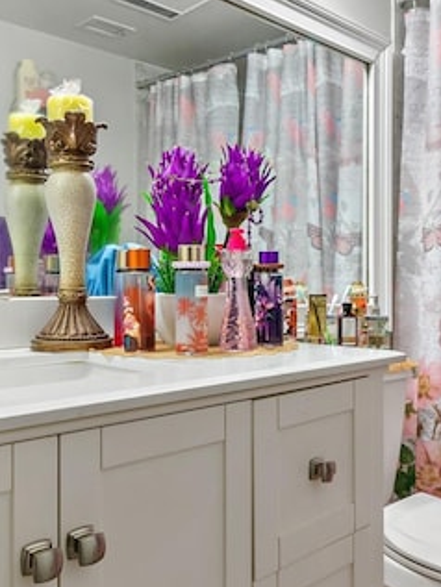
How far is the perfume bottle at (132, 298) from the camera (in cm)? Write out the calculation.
Endpoints: (135, 246), (134, 351)
Physical size ~ 21.0 cm
Size in pixels = sqrt((135 - 134)**2 + (351 - 246)**2) = 105 px
Focal length ~ 610 px
Depth = focal length * physical size / size in pixels = 610 * 21.0 / 105 = 122.0 cm
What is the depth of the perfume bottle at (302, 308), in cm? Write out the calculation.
Endpoints: (301, 283), (302, 340)
Physical size ~ 16.2 cm
Size in pixels = sqrt((302 - 301)**2 + (340 - 283)**2) = 57 px
Depth = focal length * physical size / size in pixels = 610 * 16.2 / 57 = 173.4 cm
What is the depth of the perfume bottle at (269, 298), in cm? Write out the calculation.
Endpoints: (267, 251), (268, 345)
Physical size ~ 20.2 cm
Size in pixels = sqrt((268 - 267)**2 + (345 - 251)**2) = 94 px
Depth = focal length * physical size / size in pixels = 610 * 20.2 / 94 = 131.1 cm
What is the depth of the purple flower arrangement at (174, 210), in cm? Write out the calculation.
Endpoints: (170, 147), (173, 291)
Physical size ~ 29.6 cm
Size in pixels = sqrt((173 - 170)**2 + (291 - 147)**2) = 144 px
Depth = focal length * physical size / size in pixels = 610 * 29.6 / 144 = 125.4 cm
